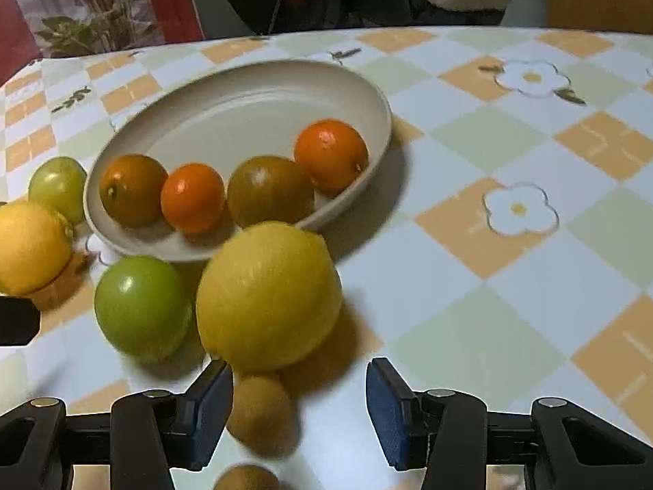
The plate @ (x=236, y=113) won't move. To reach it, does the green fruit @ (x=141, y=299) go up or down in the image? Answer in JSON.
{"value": "up"}
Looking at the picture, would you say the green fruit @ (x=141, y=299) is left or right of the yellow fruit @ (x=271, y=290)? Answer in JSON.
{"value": "left"}
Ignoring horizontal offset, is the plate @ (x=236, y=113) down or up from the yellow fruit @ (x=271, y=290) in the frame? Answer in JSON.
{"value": "up"}
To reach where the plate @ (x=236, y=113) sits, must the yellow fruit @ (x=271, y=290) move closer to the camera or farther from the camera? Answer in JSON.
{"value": "farther"}
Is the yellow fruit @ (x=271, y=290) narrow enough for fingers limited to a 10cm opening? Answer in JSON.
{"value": true}
